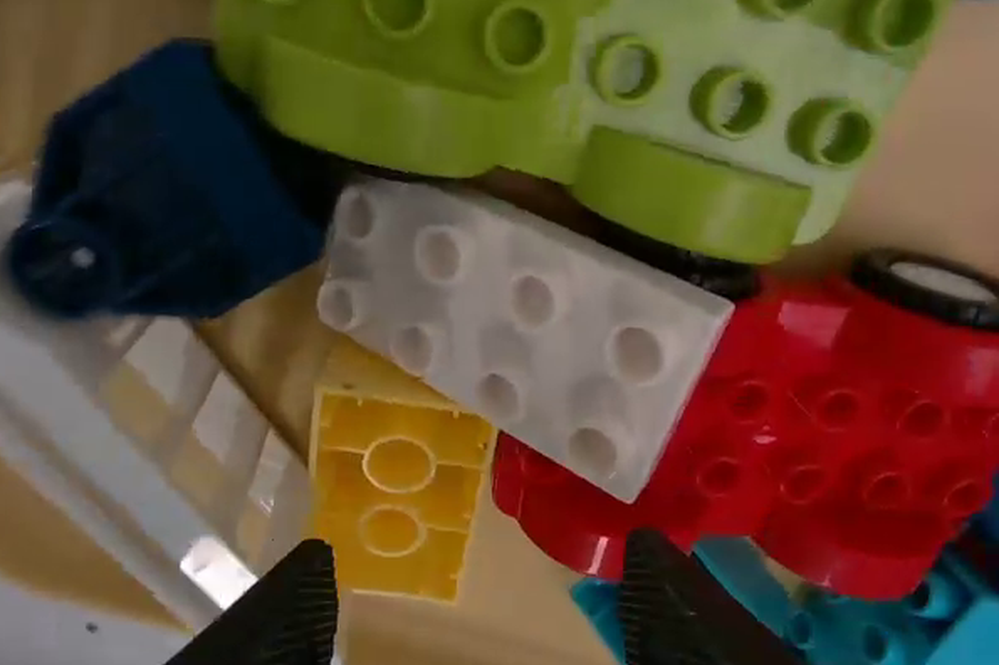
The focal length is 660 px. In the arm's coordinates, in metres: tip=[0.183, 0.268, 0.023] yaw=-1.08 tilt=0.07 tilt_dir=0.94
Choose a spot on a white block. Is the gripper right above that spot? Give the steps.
White block: pixel (512, 318)
Spot straight below the gripper: (483, 464)
Offset right in the image ≈ 0.004 m
Offset up in the image ≈ 0.032 m
Image right, in the arm's axes = (cos(yaw), sin(yaw)) = (cos(-1.08), sin(-1.08)) = (0.471, -0.882)
Image up, in the arm's axes = (-sin(yaw), cos(yaw)) = (0.882, 0.471)
Move = offset right * image right + offset up * image up = 0.004 * (0.471, -0.882) + 0.032 * (0.882, 0.471) = (0.030, 0.012) m
Goal = tip + move = (0.183, 0.268) + (0.030, 0.012) = (0.213, 0.280) m
Length of the move = sqrt(0.030^2 + 0.012^2) = 0.032 m
Lined up (within 0.02 m)? 0.032 >= 0.02, so no
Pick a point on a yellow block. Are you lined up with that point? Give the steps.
Yellow block: pixel (397, 496)
Spot straight below the gripper: (483, 464)
Offset right in the image ≈ -0.017 m
Offset up in the image ≈ -0.008 m
Image right, in the arm's axes = (cos(yaw), sin(yaw)) = (cos(-1.08), sin(-1.08)) = (0.471, -0.882)
Image up, in the arm's axes = (-sin(yaw), cos(yaw)) = (0.882, 0.471)
Move = offset right * image right + offset up * image up = -0.017 * (0.471, -0.882) + (-0.008) * (0.882, 0.471) = (-0.015, 0.011) m
Goal = tip + move = (0.183, 0.268) + (-0.015, 0.011) = (0.168, 0.279) m
Length of the move = sqrt((-0.015)^2 + 0.011^2) = 0.019 m
Lined up (within 0.02 m)? 0.019 < 0.02, so yes
